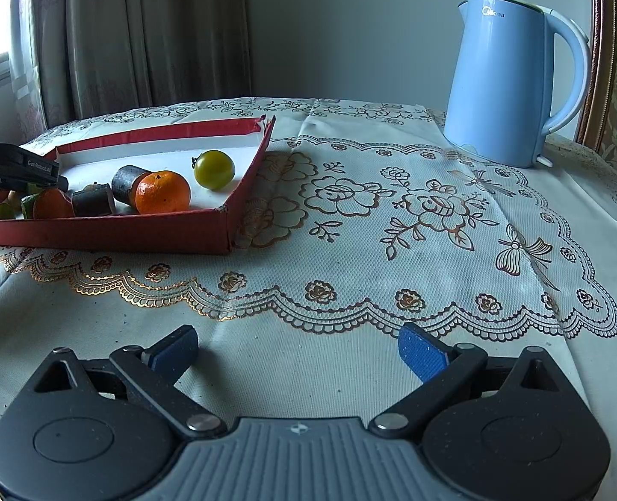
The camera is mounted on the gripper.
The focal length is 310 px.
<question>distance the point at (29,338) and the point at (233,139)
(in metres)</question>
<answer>~0.281 m</answer>
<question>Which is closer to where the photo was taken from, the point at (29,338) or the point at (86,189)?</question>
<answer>The point at (29,338) is nearer.</answer>
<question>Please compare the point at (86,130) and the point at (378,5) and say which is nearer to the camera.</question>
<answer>Pretty sure it's the point at (86,130).</answer>
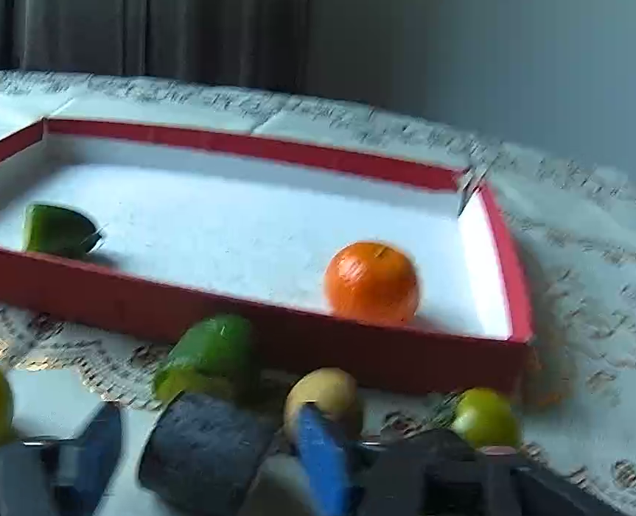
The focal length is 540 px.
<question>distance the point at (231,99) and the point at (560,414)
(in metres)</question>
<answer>~0.483 m</answer>
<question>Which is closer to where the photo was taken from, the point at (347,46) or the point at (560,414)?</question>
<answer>The point at (560,414) is nearer.</answer>
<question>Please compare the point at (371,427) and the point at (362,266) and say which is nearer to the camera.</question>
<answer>Pretty sure it's the point at (371,427).</answer>
